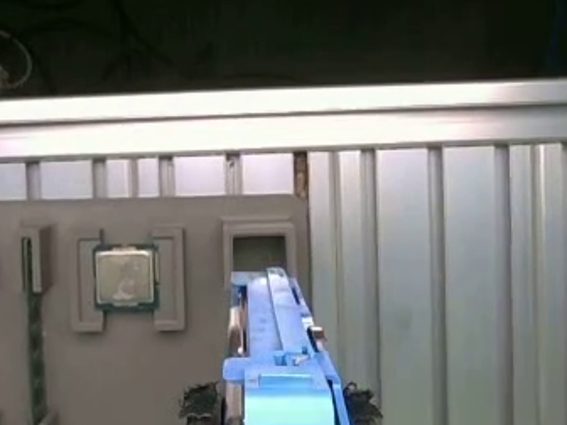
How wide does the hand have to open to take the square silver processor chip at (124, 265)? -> 3.5 cm.
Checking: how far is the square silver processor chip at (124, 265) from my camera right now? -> 37.8 cm.
